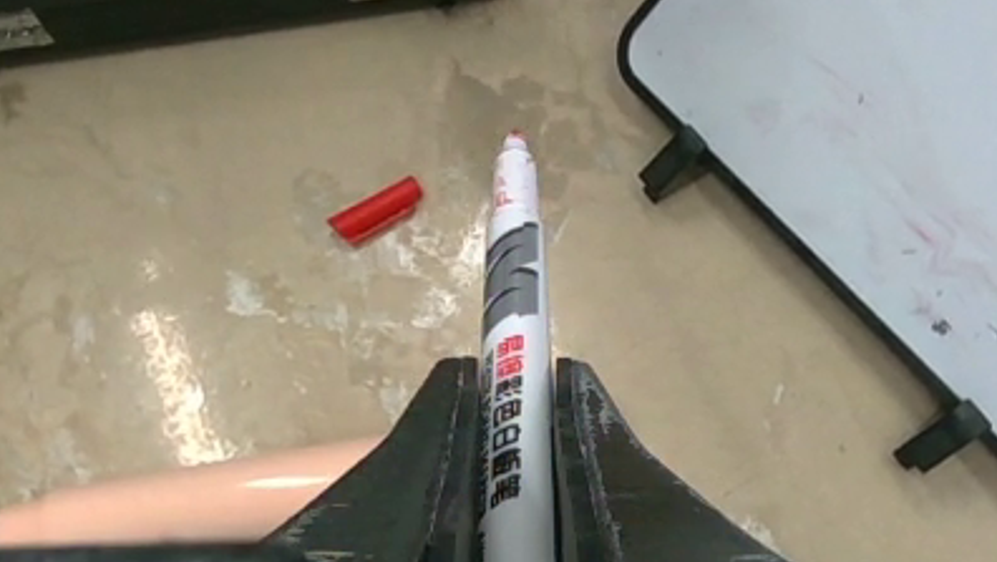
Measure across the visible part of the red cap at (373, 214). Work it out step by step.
Real size ≈ 4.0 cm
Opposite edges: (338, 233), (420, 190)
Apparent size = sqrt((420 - 338)^2 + (233 - 190)^2) = 93 px
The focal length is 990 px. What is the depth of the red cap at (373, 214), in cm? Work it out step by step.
Depth = focal length * real size / apparent size = 990 * 4.0 / 93 = 42.6 cm
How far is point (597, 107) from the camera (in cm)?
45.6
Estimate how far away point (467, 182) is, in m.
0.442
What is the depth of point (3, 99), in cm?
46.4
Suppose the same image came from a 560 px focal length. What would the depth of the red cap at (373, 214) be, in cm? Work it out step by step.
Depth = focal length * real size / apparent size = 560 * 4.0 / 93 = 24.1 cm
